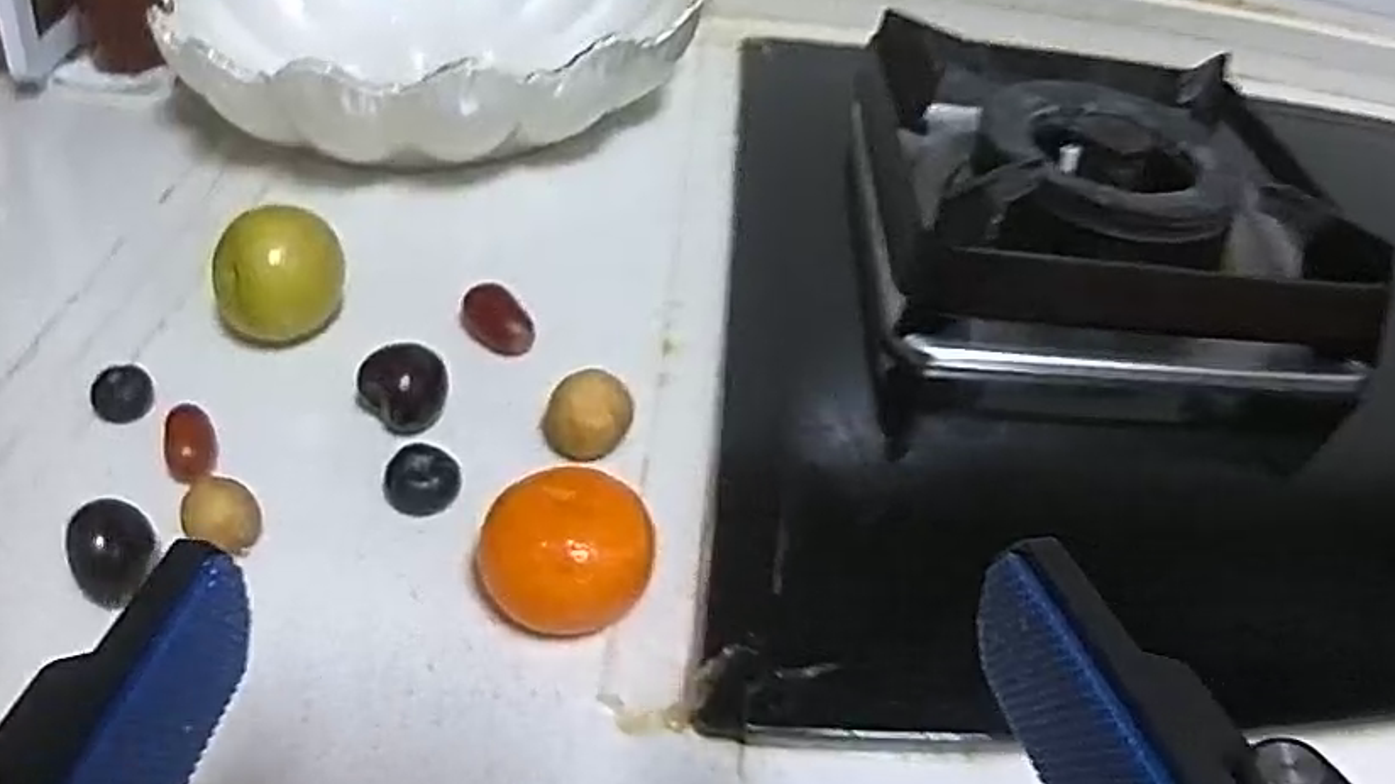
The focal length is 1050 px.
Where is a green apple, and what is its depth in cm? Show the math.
Position in the image: (280, 275)
Endpoints: (278, 205), (278, 347)
Span in pixels = 347 - 205 = 142 px
True span ≈ 4.9 cm
Depth = focal length * true span / span in pixels = 1050 * 4.9 / 142 = 36.2 cm
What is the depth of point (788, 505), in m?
0.29
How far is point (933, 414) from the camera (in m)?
0.33
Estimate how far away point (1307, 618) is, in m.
0.25
